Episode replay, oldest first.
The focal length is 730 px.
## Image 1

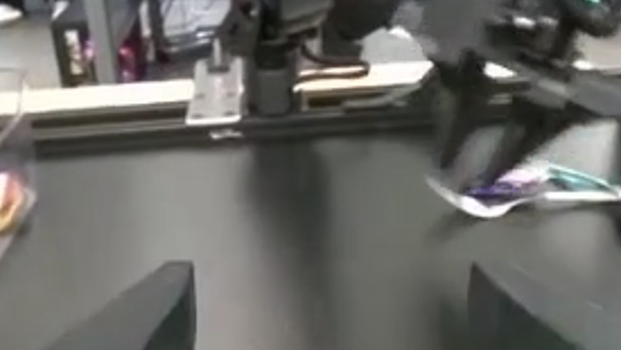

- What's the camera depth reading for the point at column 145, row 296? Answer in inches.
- 3.5 in
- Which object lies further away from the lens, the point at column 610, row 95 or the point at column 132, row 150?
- The point at column 132, row 150
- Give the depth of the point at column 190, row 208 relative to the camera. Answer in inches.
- 22.5 in
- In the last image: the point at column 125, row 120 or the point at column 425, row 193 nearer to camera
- The point at column 425, row 193
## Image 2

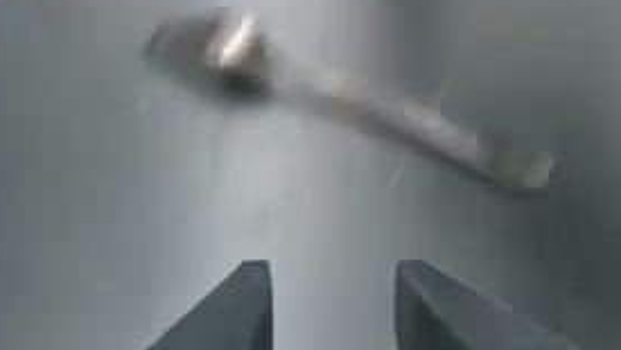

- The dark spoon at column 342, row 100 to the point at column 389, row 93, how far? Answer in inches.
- 0.7 in
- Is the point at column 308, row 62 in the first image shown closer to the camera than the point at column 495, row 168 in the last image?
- No
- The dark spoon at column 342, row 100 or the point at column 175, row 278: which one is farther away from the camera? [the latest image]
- The dark spoon at column 342, row 100
